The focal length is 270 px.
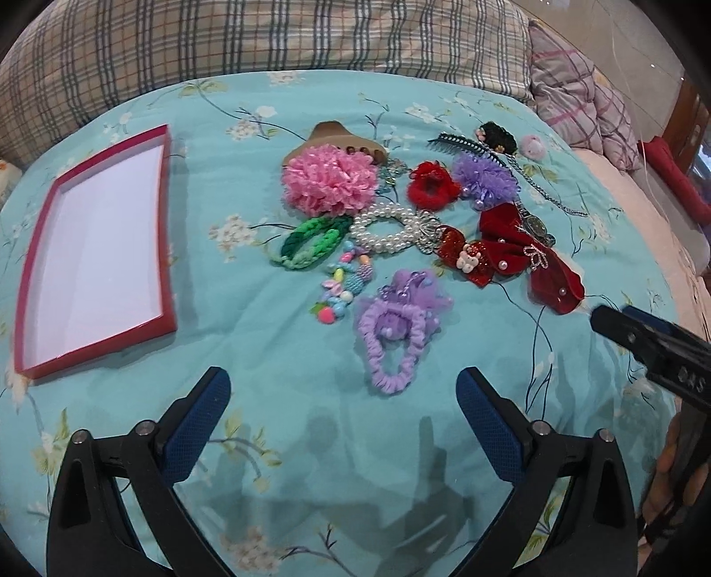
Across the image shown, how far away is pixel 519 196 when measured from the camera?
27.0 centimetres

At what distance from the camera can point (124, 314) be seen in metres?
0.177

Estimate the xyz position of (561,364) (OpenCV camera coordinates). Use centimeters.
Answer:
(16.3, 5.5, 14.9)

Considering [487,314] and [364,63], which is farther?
[364,63]

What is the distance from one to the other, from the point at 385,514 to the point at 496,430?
10.6 cm

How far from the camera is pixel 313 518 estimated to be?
0.121 metres

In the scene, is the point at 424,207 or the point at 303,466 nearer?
the point at 303,466

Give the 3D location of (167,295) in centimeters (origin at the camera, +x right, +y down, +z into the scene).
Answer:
(-13.4, 0.4, 17.9)

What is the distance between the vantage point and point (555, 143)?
375mm

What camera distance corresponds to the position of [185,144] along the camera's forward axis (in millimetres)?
278

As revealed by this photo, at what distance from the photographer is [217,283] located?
0.204 m

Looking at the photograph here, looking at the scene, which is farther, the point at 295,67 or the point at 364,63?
the point at 364,63

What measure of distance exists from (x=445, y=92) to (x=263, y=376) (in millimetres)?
538

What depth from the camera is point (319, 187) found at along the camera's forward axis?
8.70 inches

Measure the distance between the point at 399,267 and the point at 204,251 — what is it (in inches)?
6.56

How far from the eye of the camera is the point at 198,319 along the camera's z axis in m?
0.187

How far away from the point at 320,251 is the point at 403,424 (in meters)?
0.142
